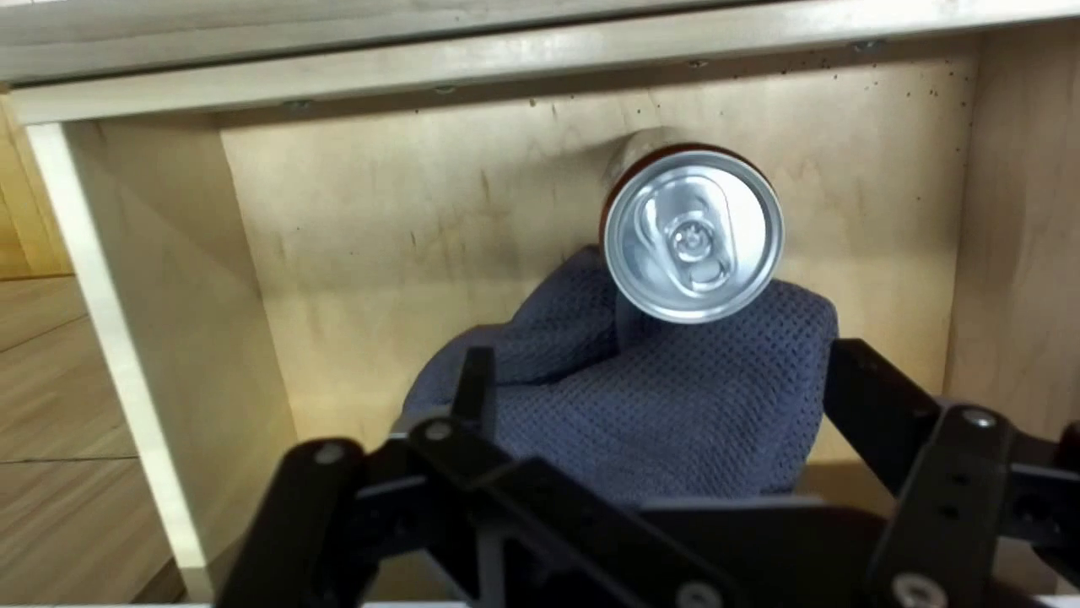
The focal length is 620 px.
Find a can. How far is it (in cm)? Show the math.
Location: (692, 220)
Edges: (606, 200), (775, 267)
Apparent size = √((775 - 606)² + (267 - 200)²) = 182 px
Actual size ≈ 5.5 cm
Depth = focal length × actual size / apparent size = 620 × 5.5 / 182 = 18.7 cm
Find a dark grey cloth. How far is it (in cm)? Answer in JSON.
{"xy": [669, 410], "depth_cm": 27.0}
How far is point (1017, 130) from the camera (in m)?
0.234
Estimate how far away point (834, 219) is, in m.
0.285
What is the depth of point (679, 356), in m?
0.259
